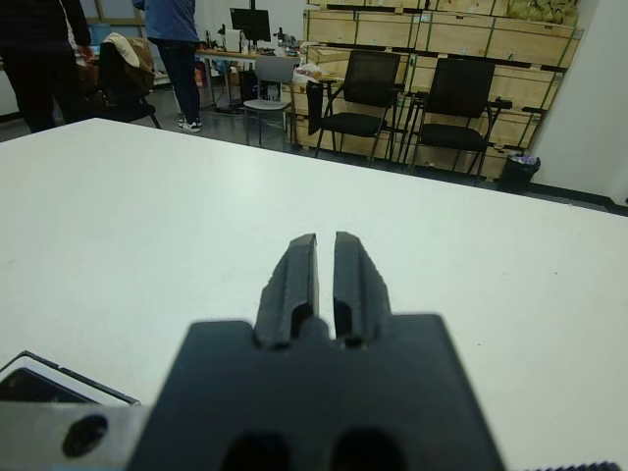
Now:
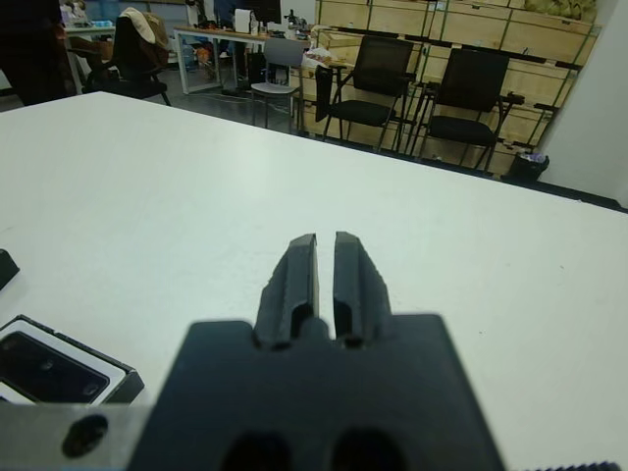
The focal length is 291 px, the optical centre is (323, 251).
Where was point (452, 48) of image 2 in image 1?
[439, 58]
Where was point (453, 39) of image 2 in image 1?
[439, 49]
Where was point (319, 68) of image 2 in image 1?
[309, 83]
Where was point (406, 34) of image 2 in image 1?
[393, 47]
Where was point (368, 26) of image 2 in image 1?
[356, 41]
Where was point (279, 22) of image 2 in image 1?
[268, 40]
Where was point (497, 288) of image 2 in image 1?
[494, 298]
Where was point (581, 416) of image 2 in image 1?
[581, 424]
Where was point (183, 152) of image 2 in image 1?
[180, 176]
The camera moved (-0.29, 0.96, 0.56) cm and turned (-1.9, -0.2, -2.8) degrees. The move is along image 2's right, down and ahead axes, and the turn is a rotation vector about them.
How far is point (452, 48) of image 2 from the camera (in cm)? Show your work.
Match in image 1: (439, 58)
Lens distortion: small
Without the rotation = (439, 58) rotated by (1.9, 0.2, 2.8) degrees = (453, 50)
Parallax in y = 50 - 48 = 2 px, too small to triangulate
Depth by eye: about 209.8 cm
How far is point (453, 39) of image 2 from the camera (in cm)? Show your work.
Match in image 1: (439, 49)
Lens distortion: small
Without the rotation = (439, 49) rotated by (1.9, 0.2, 2.8) degrees = (453, 40)
Parallax in y = 40 - 39 = 1 px, too small to triangulate
Depth by eye: about 216.3 cm
